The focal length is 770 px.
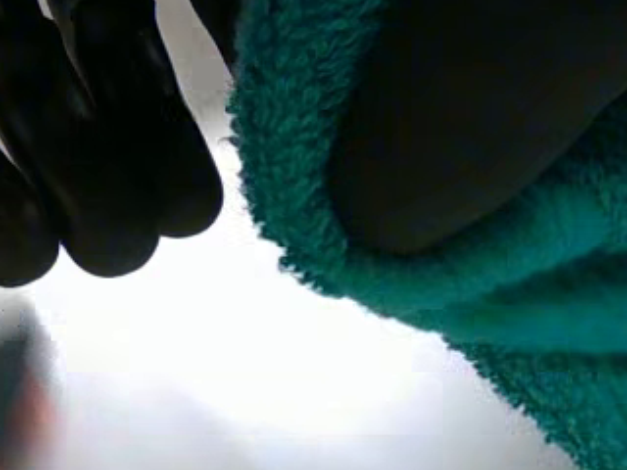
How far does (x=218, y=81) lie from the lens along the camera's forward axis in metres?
0.648

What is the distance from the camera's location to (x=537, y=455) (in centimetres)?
28.4

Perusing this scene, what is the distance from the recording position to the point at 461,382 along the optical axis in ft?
1.056

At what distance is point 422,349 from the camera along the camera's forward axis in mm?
345

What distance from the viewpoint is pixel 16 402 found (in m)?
0.316

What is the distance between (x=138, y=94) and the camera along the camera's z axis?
0.421 feet

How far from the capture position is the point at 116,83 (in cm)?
12.8

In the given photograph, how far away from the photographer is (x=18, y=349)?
0.341 meters
